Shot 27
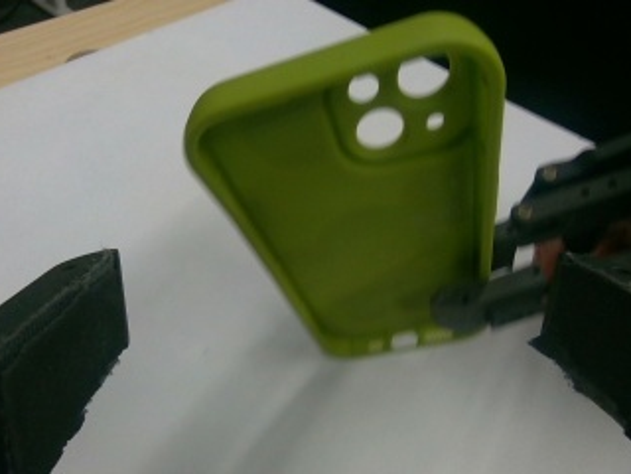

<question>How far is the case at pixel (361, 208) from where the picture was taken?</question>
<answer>5.7 in</answer>
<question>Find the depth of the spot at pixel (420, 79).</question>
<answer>17.2 in</answer>
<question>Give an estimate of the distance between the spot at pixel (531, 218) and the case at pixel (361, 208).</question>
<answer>2.9 in</answer>
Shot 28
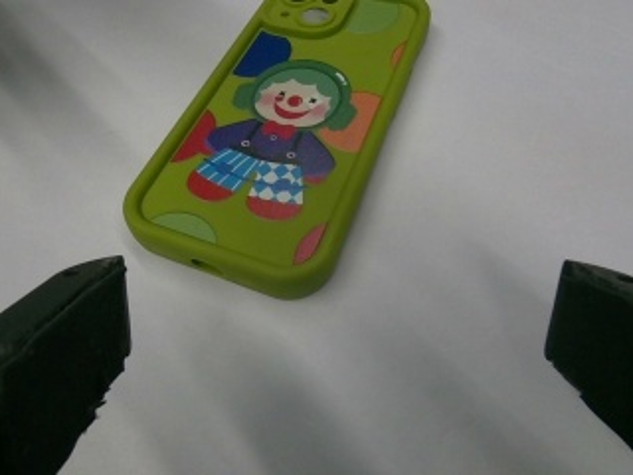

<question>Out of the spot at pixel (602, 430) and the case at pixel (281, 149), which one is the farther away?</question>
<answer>the case at pixel (281, 149)</answer>
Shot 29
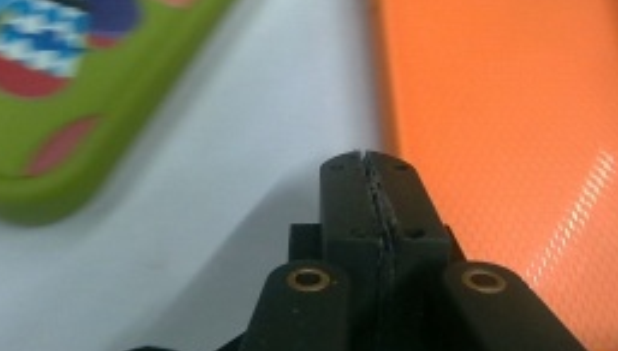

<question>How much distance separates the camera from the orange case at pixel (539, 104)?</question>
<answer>5.1 in</answer>
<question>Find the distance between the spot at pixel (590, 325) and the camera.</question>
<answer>4.1 in</answer>
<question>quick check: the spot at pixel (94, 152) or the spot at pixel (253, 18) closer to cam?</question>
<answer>the spot at pixel (94, 152)</answer>
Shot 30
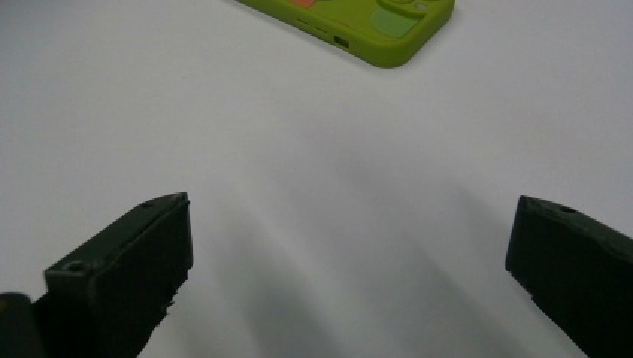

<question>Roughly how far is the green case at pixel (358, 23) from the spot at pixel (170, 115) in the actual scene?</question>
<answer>4.5 in</answer>
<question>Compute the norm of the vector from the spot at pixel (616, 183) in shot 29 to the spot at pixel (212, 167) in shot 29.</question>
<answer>3.8 in</answer>
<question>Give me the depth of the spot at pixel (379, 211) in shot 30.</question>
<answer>5.2 in</answer>
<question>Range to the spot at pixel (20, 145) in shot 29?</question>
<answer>4.0 in</answer>
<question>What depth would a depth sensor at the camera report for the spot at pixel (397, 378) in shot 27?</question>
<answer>9.2 in</answer>
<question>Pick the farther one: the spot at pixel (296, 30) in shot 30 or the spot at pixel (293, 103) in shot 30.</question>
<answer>the spot at pixel (296, 30) in shot 30</answer>
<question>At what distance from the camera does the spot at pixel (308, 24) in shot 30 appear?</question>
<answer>7.5 in</answer>
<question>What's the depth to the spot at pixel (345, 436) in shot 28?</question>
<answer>4.6 in</answer>
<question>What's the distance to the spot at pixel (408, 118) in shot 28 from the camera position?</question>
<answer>6.8 in</answer>
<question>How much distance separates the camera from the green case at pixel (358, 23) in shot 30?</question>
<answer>7.1 in</answer>
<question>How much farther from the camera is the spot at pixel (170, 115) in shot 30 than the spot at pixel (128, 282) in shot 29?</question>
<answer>2.4 in</answer>
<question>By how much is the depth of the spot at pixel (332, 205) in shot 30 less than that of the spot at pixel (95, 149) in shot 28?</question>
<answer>1.6 in</answer>
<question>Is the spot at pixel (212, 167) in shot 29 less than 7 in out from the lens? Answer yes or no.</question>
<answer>yes</answer>
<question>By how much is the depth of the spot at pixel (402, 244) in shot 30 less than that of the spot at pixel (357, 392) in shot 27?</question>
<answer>3.9 in</answer>
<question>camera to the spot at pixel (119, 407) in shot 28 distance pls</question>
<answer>4.8 in</answer>
